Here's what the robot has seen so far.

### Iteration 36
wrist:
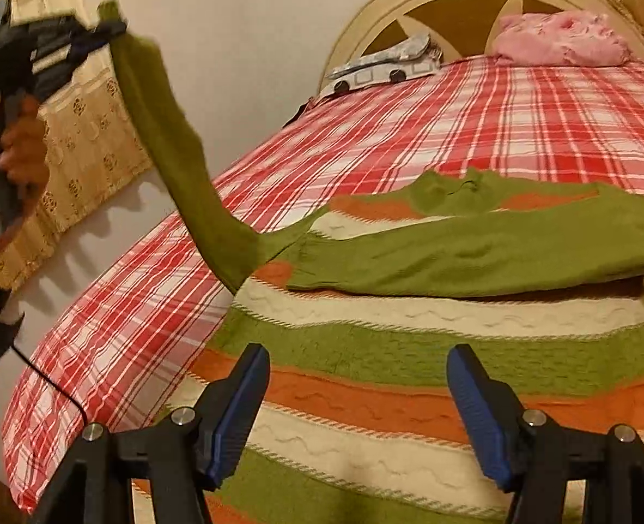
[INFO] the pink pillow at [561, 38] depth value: 30.0 inches.
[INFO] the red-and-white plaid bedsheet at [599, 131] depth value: 14.4 inches.
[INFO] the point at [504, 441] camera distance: 2.4 inches.

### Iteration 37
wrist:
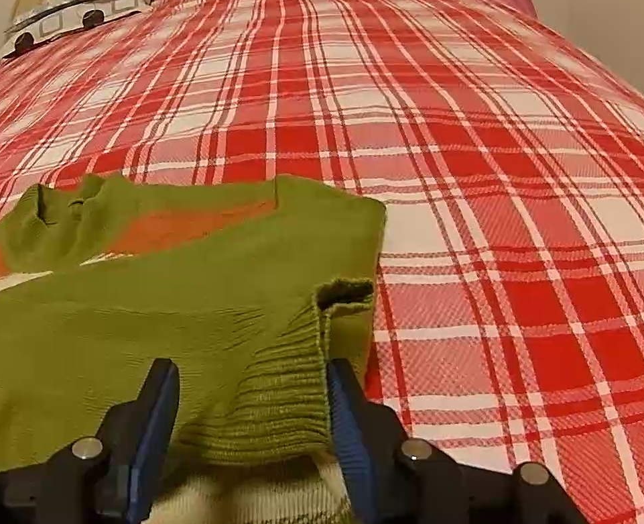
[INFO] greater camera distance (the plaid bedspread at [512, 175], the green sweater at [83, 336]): The plaid bedspread.
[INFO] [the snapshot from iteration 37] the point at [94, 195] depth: 11.0 inches.
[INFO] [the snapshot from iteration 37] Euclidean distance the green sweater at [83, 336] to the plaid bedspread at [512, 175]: 11.7 inches.

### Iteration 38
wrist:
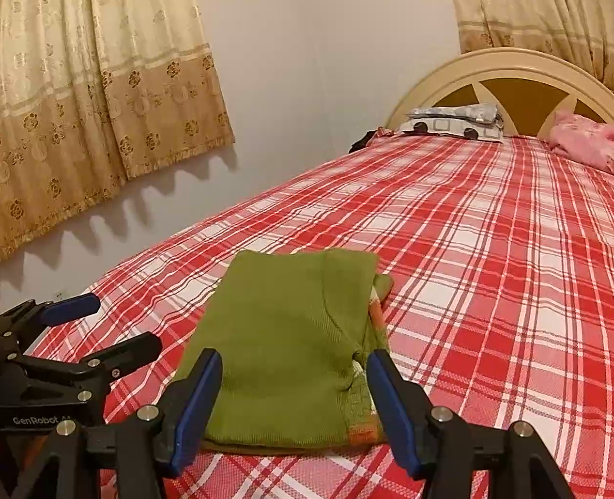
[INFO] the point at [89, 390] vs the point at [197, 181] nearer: The point at [89, 390].
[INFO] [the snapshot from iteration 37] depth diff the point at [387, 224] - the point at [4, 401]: 4.0 inches.
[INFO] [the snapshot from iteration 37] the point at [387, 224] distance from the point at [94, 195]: 8.6 inches.
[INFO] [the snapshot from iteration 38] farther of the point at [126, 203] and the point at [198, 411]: The point at [126, 203].
